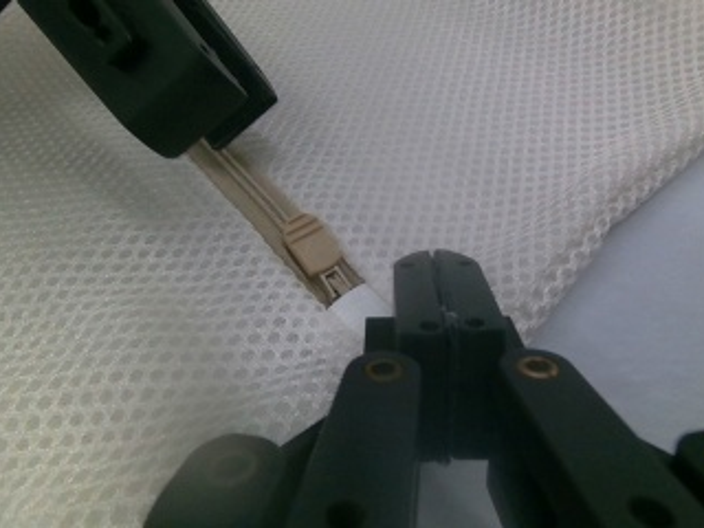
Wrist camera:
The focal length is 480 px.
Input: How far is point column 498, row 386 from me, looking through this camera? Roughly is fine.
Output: 68 mm
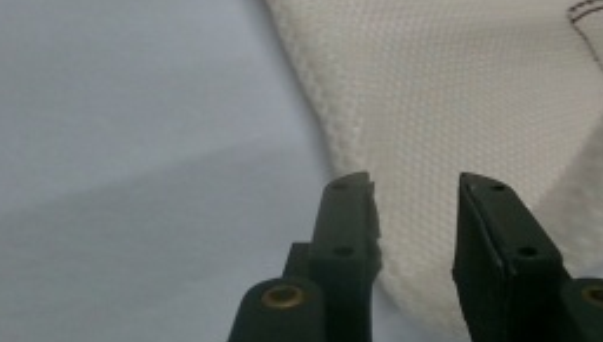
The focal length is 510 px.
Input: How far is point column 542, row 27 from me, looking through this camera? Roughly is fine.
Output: 263 mm
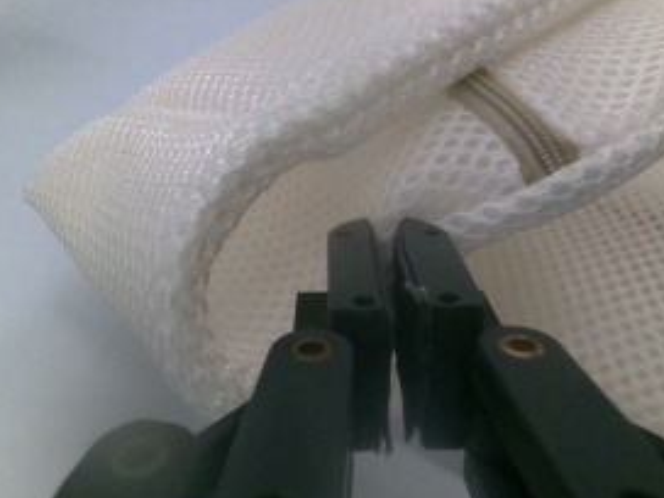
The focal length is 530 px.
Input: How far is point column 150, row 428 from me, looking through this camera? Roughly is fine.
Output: 60 mm
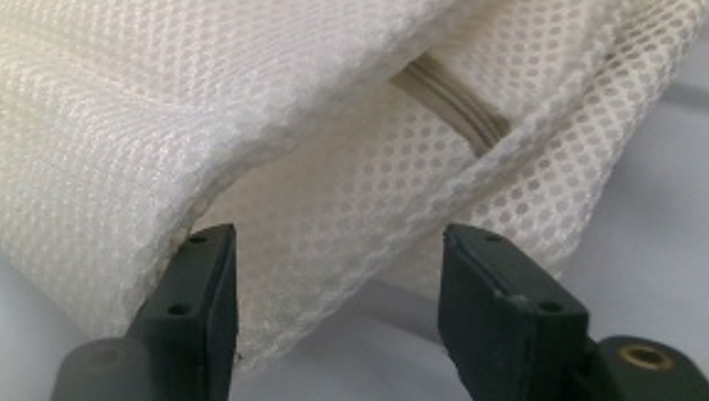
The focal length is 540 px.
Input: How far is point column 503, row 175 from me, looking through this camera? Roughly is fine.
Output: 133 mm
